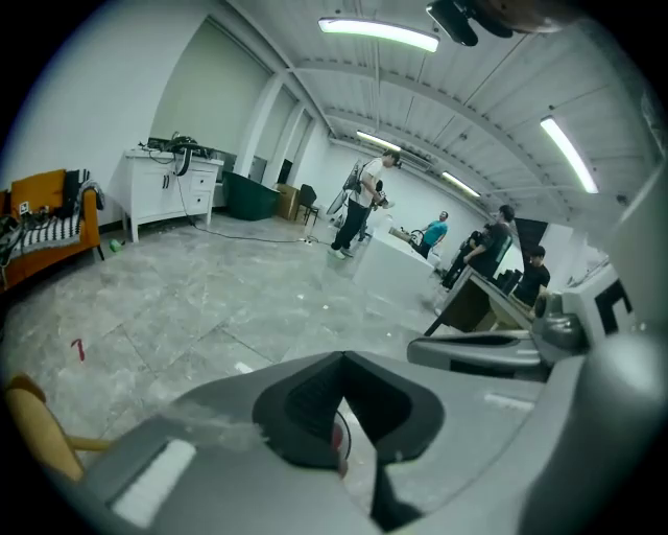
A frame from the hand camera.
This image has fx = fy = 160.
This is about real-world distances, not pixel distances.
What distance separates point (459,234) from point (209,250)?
6033mm
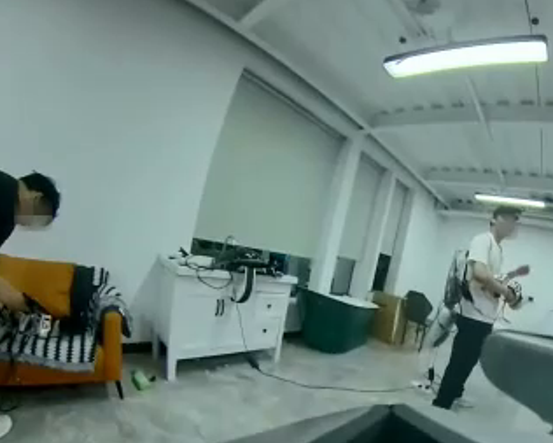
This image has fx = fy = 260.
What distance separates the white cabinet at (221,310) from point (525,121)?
2986mm
